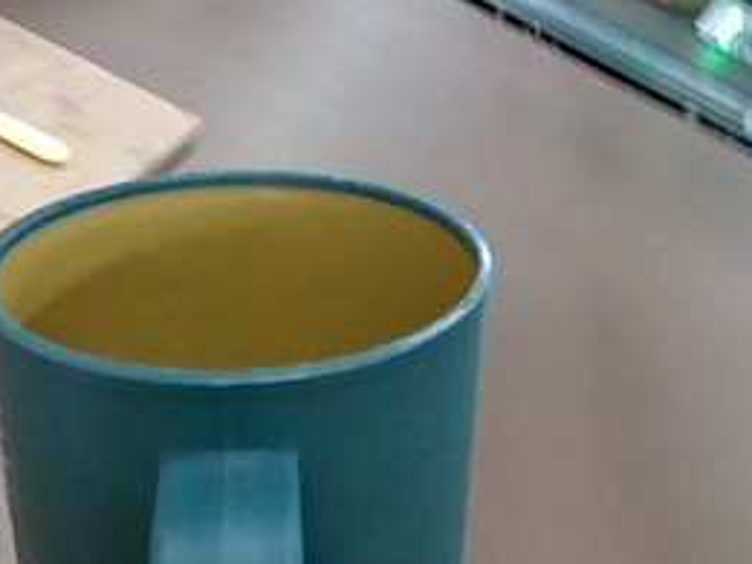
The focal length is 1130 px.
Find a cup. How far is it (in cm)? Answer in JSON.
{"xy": [160, 438], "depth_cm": 13.5}
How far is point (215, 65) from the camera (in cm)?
89.8
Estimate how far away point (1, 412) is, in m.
0.152
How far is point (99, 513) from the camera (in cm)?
14.2
